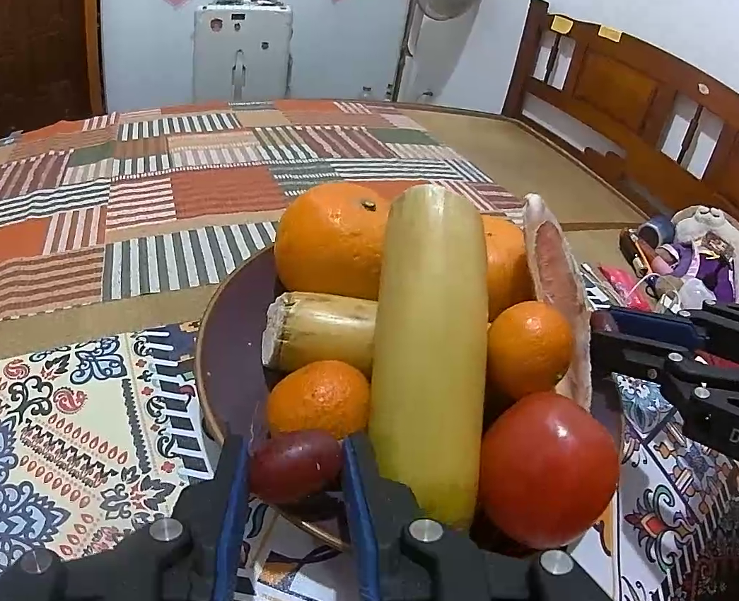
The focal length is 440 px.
> Find the distance between the red tomato at pixel [546, 469] and the long pale green gourd at pixel [429, 349]. Answer in cm. Answer in a sentence.
Measured in 3D, the distance from the red tomato at pixel [546, 469] to the long pale green gourd at pixel [429, 349] is 4.8 centimetres.
> From where the camera stands, is the long pale green gourd at pixel [429, 349] or the dark plate at pixel [228, 342] closer? Answer in a sentence.
The nearer to the camera, of the long pale green gourd at pixel [429, 349] and the dark plate at pixel [228, 342], is the long pale green gourd.
> What's the depth to the small dark red fruit at pixel [296, 466]? Answer in cm. Answer in a sentence.
The small dark red fruit at pixel [296, 466] is at a depth of 11.0 centimetres.
> How far off is the red tomato at pixel [546, 469] from whoever took this picture? Answer in cm. Answer in a sentence.
The red tomato at pixel [546, 469] is at a depth of 10.7 centimetres.
> depth from camera for the patchwork mat at pixel [157, 200]
Answer in cm. Answer in a sentence.
The patchwork mat at pixel [157, 200] is at a depth of 62.9 centimetres.
> Do you think the point at [13, 170] or the point at [428, 233] is closer to the camera? Answer in a sentence.
For the point at [13, 170] versus the point at [428, 233], closer to the camera is the point at [428, 233].
